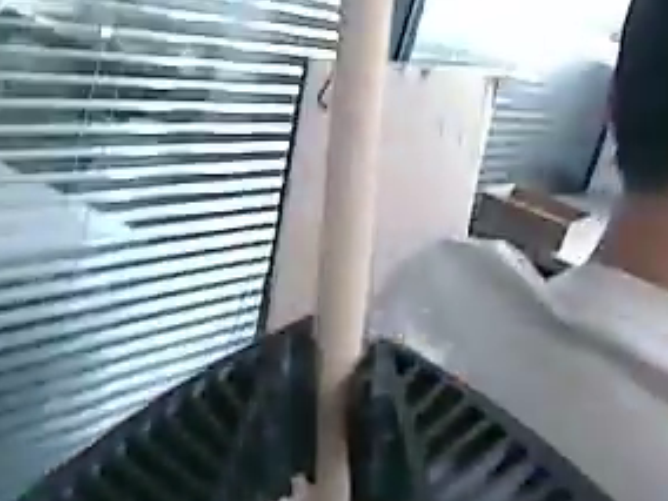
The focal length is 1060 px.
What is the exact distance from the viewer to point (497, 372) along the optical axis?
55.2 centimetres

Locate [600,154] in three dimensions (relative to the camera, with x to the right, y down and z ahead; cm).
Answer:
(46.2, -16.7, 181.1)

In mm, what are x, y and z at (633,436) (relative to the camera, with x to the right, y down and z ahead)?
(143, 88, 507)

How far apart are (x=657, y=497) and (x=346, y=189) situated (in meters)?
0.40

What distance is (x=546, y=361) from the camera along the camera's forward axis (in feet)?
1.79

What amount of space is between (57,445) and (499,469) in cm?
98.1

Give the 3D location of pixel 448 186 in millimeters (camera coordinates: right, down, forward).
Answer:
(139, -77, 1280)

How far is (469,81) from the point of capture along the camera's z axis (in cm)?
130.9

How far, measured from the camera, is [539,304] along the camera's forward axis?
569mm

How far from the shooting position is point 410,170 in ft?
3.98

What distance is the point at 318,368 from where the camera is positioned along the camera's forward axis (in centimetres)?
13.4

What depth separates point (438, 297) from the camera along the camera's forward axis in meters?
0.61

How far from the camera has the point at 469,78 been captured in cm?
130.9

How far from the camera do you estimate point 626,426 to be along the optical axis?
51.0cm
